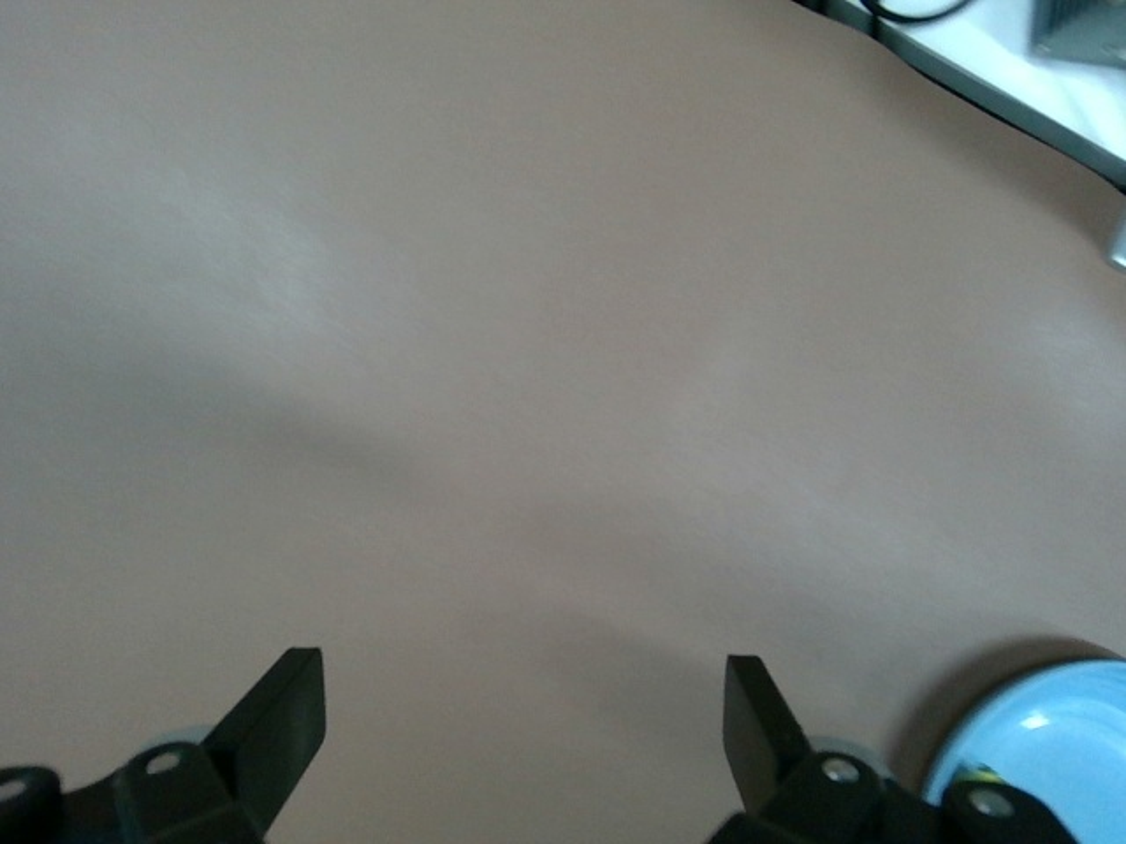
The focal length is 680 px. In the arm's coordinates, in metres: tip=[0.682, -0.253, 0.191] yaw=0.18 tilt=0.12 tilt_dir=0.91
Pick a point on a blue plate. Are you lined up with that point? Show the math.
Blue plate: pixel (1065, 732)
Spot straight below the gripper: (516, 546)
Gap right in the picture ≈ 0.301 m
Gap up in the picture ≈ -0.114 m
Picture right, in the arm's axes = (cos(yaw), sin(yaw)) = (cos(0.18), sin(0.18)) = (0.984, 0.179)
Picture up, in the arm's axes = (-sin(yaw), cos(yaw)) = (-0.179, 0.984)
Move = gap right × picture right + gap up × picture up = 0.301 × (0.984, 0.179) + (-0.114) × (-0.179, 0.984) = (0.317, -0.058) m
Goal = tip + move = (0.682, -0.253) + (0.317, -0.058) = (0.999, -0.311) m
Distance to move = √(0.317² + (-0.058)²) = 0.322 m
Lined up (within 0.02 m)? 0.322 ≥ 0.02, so no
